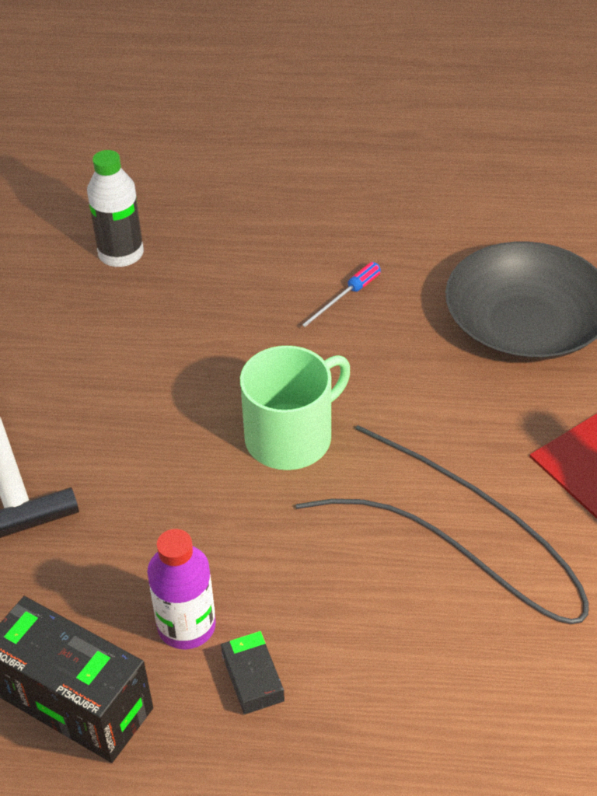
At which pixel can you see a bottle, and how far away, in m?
[114, 211], 1.496 m

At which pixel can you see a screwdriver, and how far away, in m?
[353,285], 1.509 m

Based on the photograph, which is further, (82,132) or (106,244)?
(82,132)

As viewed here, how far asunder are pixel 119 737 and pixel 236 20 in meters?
1.146

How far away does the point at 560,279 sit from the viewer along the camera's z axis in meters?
1.504

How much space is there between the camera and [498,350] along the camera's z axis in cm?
139.7

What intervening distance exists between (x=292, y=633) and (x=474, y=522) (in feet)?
0.712

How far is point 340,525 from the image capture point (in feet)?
4.257

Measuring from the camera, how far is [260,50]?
72.99 inches

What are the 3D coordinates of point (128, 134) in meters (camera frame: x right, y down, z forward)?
(-0.222, -0.345, 1.729)

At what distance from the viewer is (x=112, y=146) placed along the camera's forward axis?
171.3cm

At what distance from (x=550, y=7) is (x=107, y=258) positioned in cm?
80.2

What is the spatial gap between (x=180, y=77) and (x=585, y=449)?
2.678ft

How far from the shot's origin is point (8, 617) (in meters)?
1.137

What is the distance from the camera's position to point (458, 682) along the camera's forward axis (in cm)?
117.8

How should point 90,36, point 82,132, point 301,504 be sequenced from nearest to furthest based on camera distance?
point 301,504 → point 82,132 → point 90,36

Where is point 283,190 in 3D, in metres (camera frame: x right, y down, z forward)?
(-0.019, -0.258, 1.646)

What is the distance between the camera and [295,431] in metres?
1.303
